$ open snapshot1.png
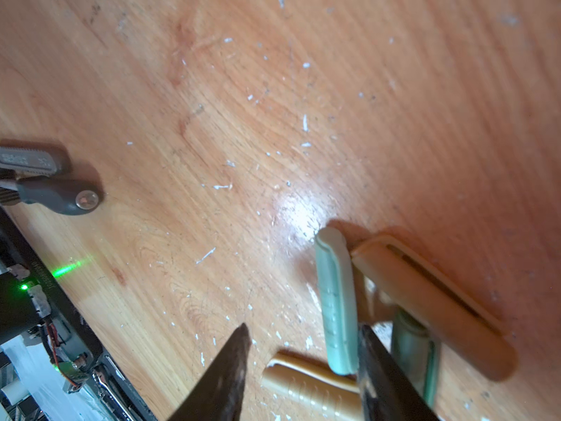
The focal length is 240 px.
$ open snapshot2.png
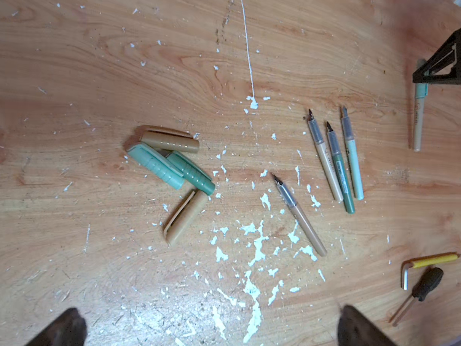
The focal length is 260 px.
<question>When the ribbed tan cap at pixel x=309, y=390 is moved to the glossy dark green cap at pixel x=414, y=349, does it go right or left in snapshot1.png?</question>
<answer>right</answer>
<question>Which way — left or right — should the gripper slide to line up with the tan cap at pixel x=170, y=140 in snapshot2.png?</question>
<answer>left</answer>
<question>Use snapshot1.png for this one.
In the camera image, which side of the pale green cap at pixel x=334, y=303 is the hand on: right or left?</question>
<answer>left</answer>
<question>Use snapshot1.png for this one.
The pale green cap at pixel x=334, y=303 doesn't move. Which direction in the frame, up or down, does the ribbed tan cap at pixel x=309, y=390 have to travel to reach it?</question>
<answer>up</answer>
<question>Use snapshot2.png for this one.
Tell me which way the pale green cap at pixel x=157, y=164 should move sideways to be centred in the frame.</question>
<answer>right</answer>
